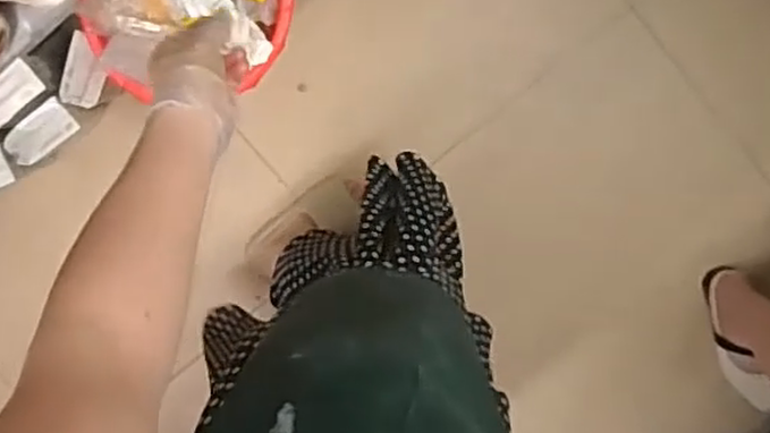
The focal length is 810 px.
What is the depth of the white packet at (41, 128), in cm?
115.4
